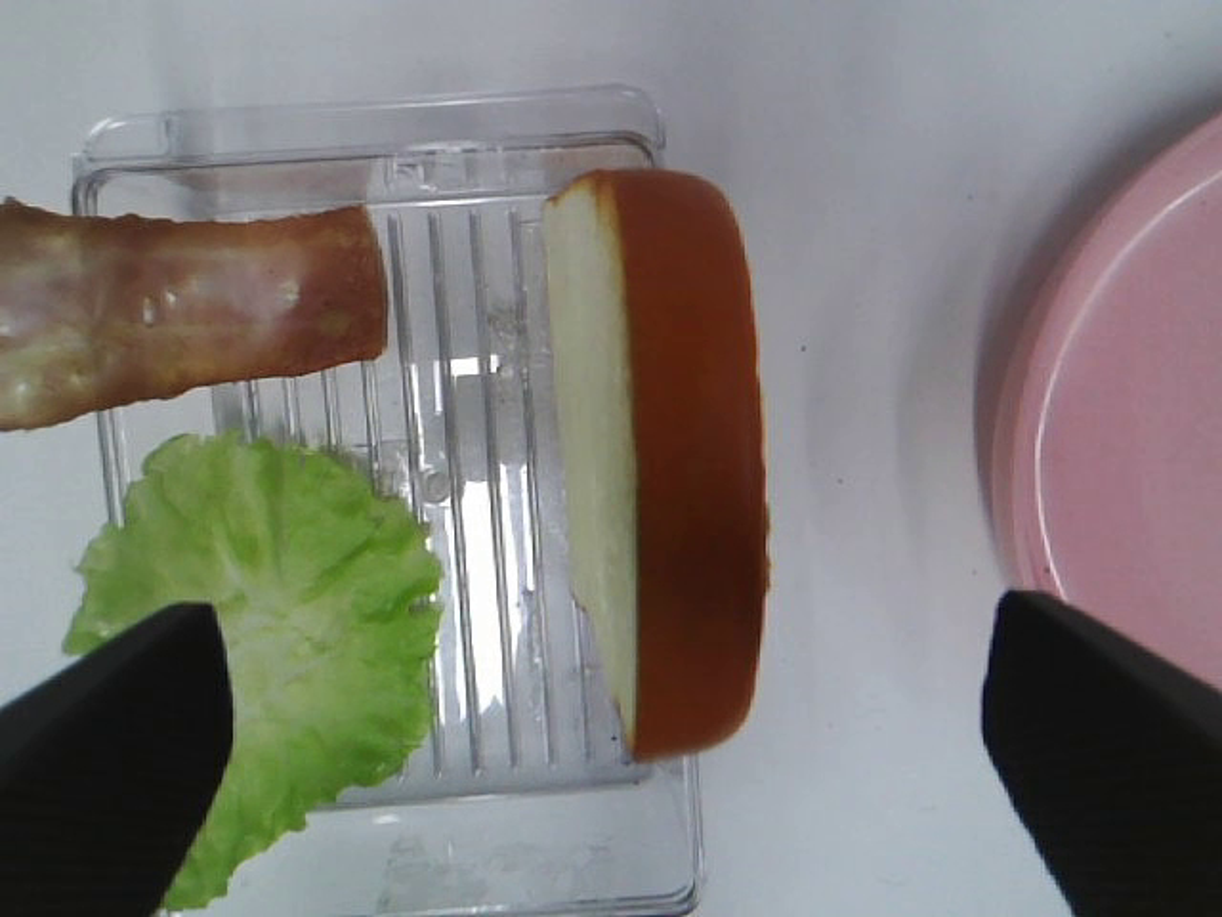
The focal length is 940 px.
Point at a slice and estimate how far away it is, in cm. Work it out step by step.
Pixel: (646, 262)
Edges: (640, 171), (686, 751)
Apparent size = √((686 - 640)² + (751 - 171)²) = 582 px
Physical size ≈ 9.0 cm
Distance from the camera = focal length · physical size / apparent size = 940 · 9.0 / 582 = 14.5 cm
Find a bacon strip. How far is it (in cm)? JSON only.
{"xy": [125, 310], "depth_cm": 22.0}
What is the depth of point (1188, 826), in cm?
8.5
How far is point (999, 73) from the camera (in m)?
0.264
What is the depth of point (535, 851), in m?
0.257
